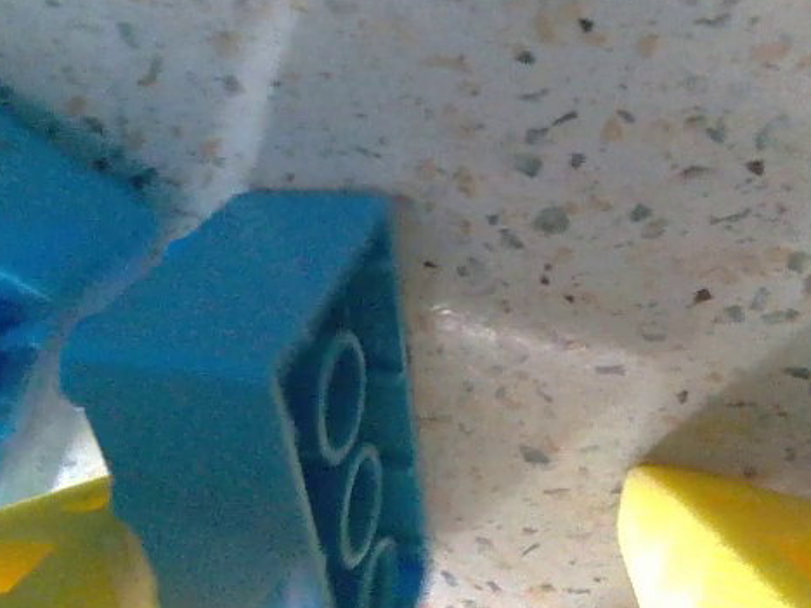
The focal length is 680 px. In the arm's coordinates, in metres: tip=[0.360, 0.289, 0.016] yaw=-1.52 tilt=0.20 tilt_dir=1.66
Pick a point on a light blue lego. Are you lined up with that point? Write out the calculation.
Light blue lego: pixel (227, 397)
Spot straight below the gripper: (404, 497)
Offset right in the image ~ -0.008 m
Offset up in the image ~ 0.038 m
Image right, in the arm's axes = (cos(yaw), sin(yaw)) = (cos(-1.52), sin(-1.52)) = (0.051, -0.999)
Image up, in the arm's axes = (-sin(yaw), cos(yaw)) = (0.999, 0.051)
Move = offset right * image right + offset up * image up = -0.008 * (0.051, -0.999) + 0.038 * (0.999, 0.051) = (0.038, 0.010) m
New position = tip + move = (0.360, 0.289) + (0.038, 0.010) = (0.398, 0.299) m
Length of the move = sqrt(0.038**2 + 0.010**2) = 0.039 m
Lined up (within 0.02 m)? 0.039 >= 0.02, so no
